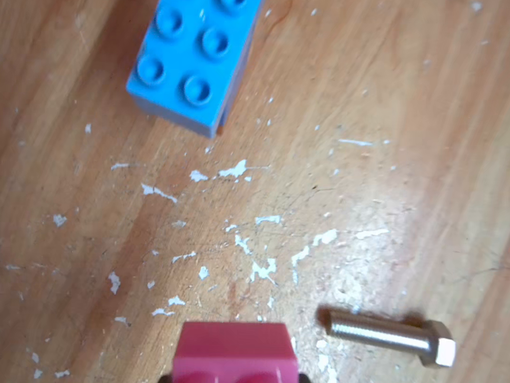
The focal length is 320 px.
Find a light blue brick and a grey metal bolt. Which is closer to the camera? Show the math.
Light blue brick: at (187, 73), depth ~ 10.6 cm
Grey metal bolt: at (429, 340), depth ~ 17.5 cm
Comparison: 10.6 < 17.5
Closer to the camera: light blue brick
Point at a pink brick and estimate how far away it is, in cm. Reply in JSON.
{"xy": [235, 362], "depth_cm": 7.8}
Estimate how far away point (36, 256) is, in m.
0.177
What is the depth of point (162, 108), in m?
0.107
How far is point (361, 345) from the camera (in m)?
0.188
